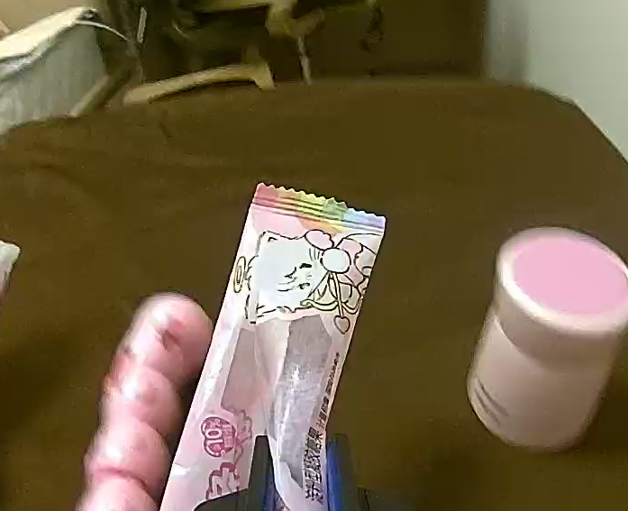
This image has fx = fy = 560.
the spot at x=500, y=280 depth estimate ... 17.2 centimetres
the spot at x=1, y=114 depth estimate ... 78.9 centimetres
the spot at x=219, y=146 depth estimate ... 39.2 centimetres
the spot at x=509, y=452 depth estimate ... 19.0 centimetres
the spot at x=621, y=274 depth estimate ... 16.7 centimetres
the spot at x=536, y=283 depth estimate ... 16.7 centimetres
